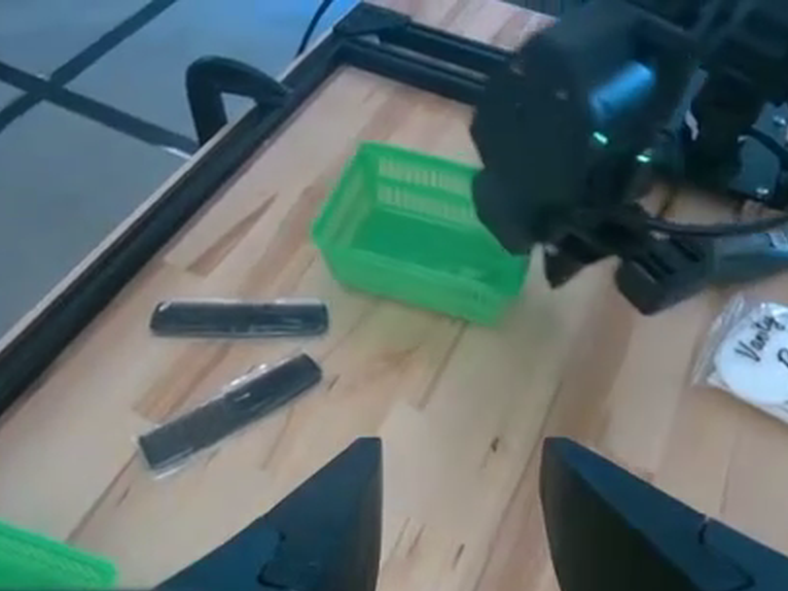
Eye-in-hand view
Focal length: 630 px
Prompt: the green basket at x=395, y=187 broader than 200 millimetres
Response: no

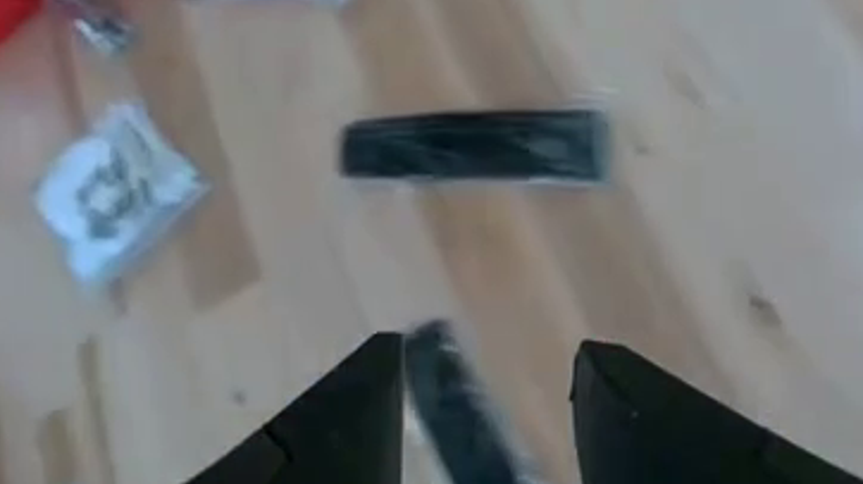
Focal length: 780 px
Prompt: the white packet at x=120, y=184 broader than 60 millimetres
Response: yes

